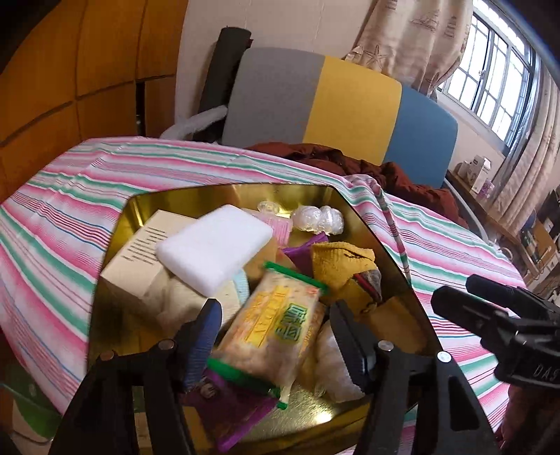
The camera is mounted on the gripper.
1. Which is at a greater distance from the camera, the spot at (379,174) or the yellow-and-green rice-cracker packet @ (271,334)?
the spot at (379,174)
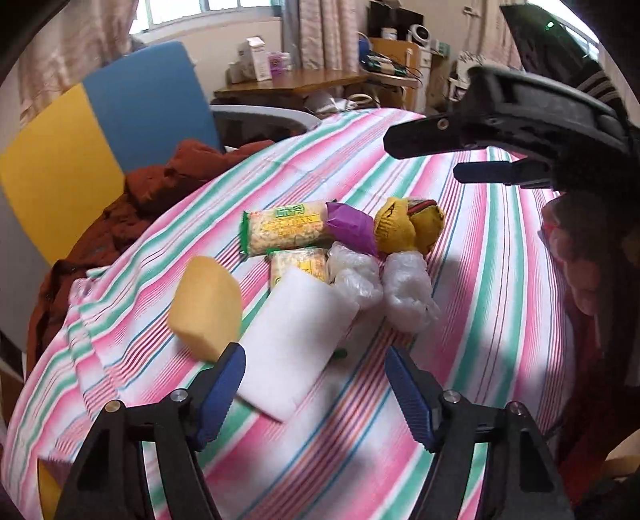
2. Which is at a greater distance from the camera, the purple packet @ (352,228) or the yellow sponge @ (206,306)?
the purple packet
